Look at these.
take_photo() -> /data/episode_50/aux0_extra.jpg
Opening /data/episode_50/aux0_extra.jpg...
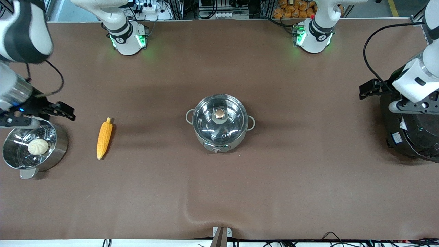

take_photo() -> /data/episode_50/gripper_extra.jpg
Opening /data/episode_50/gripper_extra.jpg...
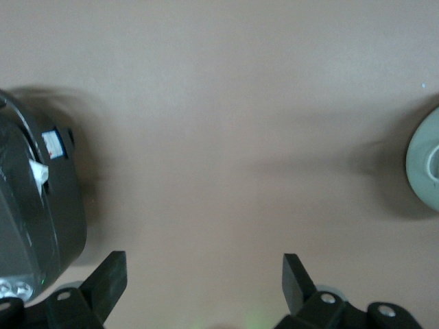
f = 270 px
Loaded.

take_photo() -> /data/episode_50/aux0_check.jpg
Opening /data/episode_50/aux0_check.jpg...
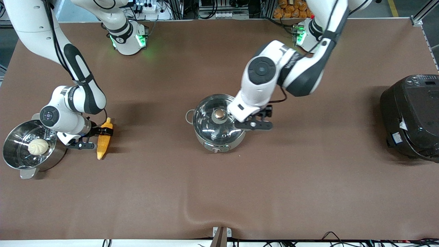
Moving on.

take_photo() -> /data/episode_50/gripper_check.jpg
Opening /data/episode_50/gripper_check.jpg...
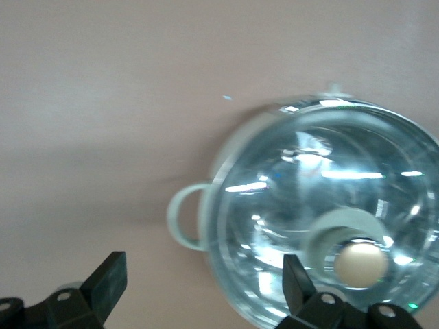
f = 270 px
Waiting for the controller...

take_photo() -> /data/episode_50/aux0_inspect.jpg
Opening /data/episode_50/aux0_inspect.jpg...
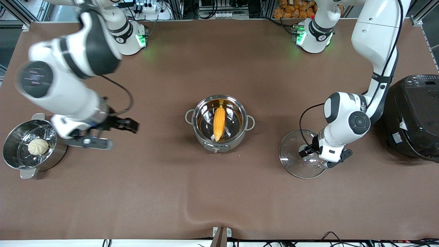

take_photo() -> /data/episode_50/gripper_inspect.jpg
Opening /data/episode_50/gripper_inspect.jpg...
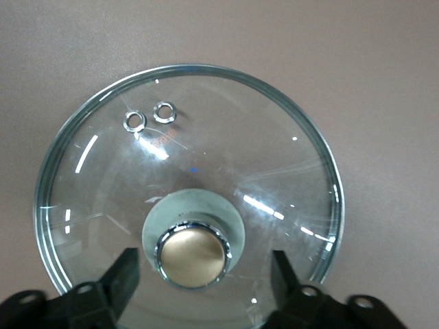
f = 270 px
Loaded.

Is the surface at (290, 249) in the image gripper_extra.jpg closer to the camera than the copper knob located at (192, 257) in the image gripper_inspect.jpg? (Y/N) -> N
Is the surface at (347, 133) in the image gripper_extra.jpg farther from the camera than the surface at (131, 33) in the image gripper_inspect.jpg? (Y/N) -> Y
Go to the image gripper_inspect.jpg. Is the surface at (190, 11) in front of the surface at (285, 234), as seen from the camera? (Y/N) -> Y
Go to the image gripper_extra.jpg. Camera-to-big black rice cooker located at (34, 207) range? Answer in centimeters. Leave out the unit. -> 42.2
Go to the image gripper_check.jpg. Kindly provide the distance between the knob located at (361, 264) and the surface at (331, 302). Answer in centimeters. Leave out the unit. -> 11.1
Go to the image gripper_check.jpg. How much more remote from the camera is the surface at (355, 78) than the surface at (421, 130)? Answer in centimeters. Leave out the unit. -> 10.5
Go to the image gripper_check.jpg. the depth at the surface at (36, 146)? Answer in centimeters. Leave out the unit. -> 37.7
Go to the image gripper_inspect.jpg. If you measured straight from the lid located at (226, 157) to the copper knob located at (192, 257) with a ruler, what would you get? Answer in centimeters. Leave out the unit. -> 8.4
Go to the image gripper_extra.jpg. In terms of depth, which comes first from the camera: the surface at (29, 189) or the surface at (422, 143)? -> surface at (29, 189)
